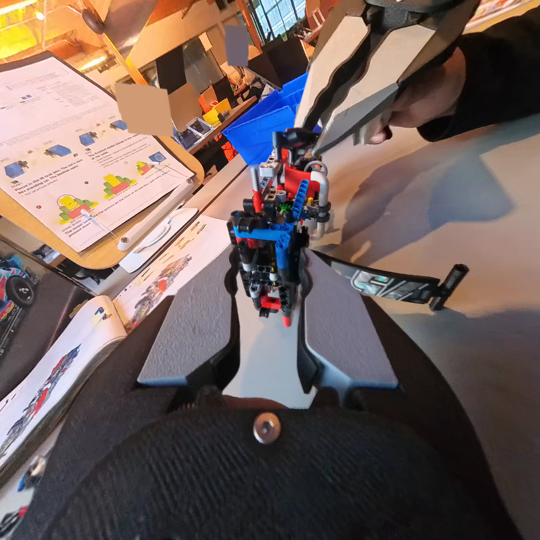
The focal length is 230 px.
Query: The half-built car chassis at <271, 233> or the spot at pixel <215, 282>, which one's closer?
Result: The spot at pixel <215, 282>, it seems.
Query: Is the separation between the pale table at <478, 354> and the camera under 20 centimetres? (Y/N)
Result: Y.
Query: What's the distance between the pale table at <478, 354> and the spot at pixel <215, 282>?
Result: roughly 15.3 centimetres
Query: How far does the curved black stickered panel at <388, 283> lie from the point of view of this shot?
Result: The curved black stickered panel at <388, 283> sits about 14.6 centimetres away.
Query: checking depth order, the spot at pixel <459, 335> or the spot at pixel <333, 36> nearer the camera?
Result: The spot at pixel <459, 335>, it seems.
